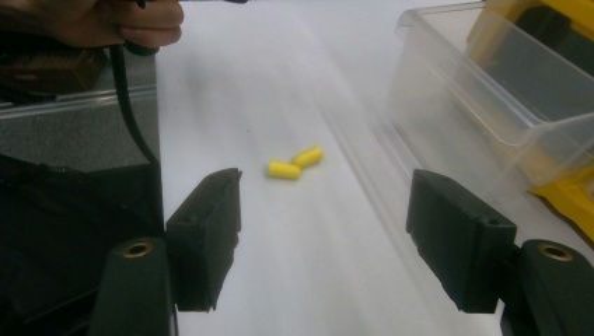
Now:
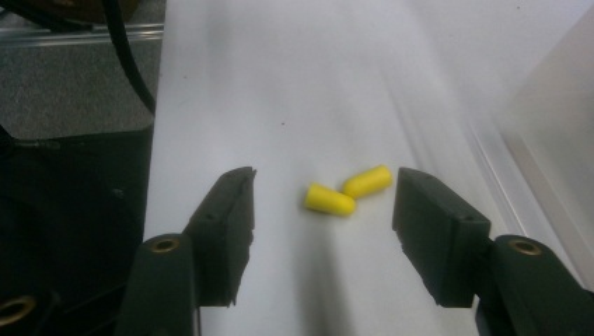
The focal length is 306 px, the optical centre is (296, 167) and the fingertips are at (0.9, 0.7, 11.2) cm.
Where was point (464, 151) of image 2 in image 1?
[370, 136]
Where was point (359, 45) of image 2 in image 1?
[293, 79]
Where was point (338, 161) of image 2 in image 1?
[287, 147]
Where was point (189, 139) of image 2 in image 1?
[185, 148]
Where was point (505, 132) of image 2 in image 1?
[394, 123]
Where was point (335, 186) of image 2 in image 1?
[287, 160]
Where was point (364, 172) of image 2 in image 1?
[305, 150]
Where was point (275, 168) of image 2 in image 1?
[246, 157]
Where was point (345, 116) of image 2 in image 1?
[289, 121]
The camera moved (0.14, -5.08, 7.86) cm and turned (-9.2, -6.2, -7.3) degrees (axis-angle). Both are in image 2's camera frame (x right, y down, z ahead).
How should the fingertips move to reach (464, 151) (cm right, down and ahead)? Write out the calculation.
In image 1: (370, 136)
Lens distortion: small
With the camera's turn undone = (370, 136) rotated by (9.2, 6.2, 7.3) degrees = (416, 96)
Shift in y = 96 - 151 = -55 px
Pixels from centre = 96 - 167 = -71 px
Depth = (focal length · move down - pixels from centre · move ahead) / shift = (306 · (-5.08) - (-71) · 7.86) / (-55) = (-1554.48 - (-558.06)) / (-55) = -996.42 / (-55) = 18.1 cm
Right of the camera = (x - centre x) · depth / focal length = (464 - 296) · 18.1 / 306 = 9.9 cm
Down from the camera = (y - centre y) · depth / focal length = (151 - 167) · 18.1 / 306 = -0.9 cm
Offset = (right, down, depth) - fingertips = (9.9, -0.9, 18.1) - (0.9, 0.7, 11.2) = (9.0, -1.6, 6.9) cm
If I closed now, would that point be between the fingertips? no
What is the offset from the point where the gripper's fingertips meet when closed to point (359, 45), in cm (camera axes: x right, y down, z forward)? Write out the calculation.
In image 1: (293, 79)
Lens distortion: small
With the camera's turn undone = (293, 79) rotated by (9.2, 6.2, 7.3) degrees = (342, 25)
Shift in y = 25 - 45 = -20 px
Pixels from centre = 25 - 167 = -142 px
Depth = (focal length · move down - pixels from centre · move ahead) / shift = (306 · (-5.08) - (-142) · 7.86) / (-20) = (-1554.48 - (-1116.12)) / (-20) = -438.36 / (-20) = 21.9 cm
Right of the camera = (x - centre x) · depth / focal length = (359 - 296) · 21.9 / 306 = 4.5 cm
Down from the camera = (y - centre y) · depth / focal length = (45 - 167) · 21.9 / 306 = -8.7 cm
Offset = (right, down, depth) - fingertips = (4.5, -8.7, 21.9) - (0.9, 0.7, 11.2) = (3.6, -9.4, 10.7) cm
If I closed now, would that point be between the fingertips? no
